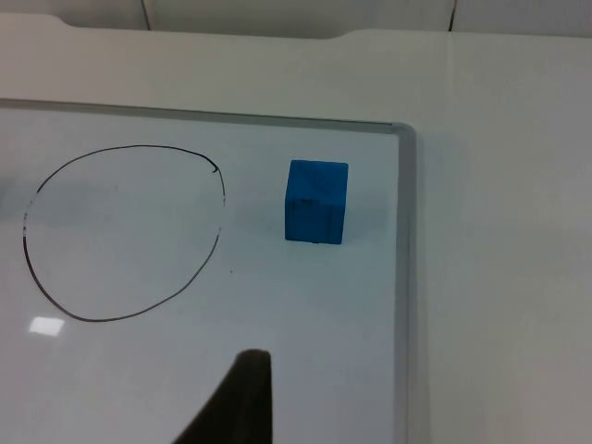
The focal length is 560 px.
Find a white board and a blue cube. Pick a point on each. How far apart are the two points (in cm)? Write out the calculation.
White board: pixel (130, 379), depth: about 40.3 cm
Blue cube: pixel (317, 184), depth: about 45.6 cm
Difference in the image plane: about 19.7 cm
Depth difference = 45.6 - 40.3 = 5.3 cm
Straight-line distance = sqrt(difference in the image plane^2 + depth difference^2) = sqrt(19.7^2 + 5.3^2) = 20.4 cm
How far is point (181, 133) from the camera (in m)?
0.58
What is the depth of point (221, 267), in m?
0.47
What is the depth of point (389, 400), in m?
0.39
